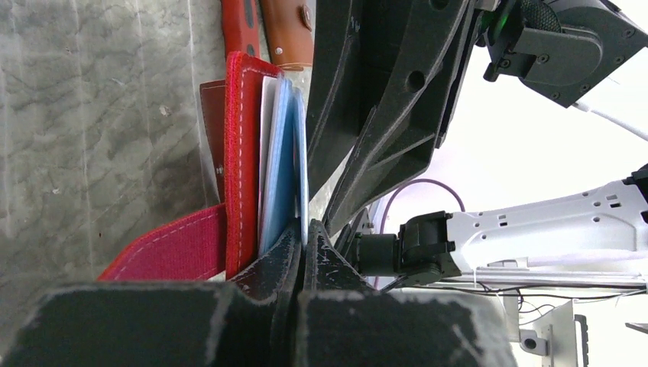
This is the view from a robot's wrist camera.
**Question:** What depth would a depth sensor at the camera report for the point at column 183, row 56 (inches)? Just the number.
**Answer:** 8.4

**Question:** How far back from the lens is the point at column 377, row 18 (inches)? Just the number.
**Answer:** 6.3

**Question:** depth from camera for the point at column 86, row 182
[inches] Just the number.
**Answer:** 5.9

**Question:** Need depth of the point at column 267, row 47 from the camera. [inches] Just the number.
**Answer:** 12.4

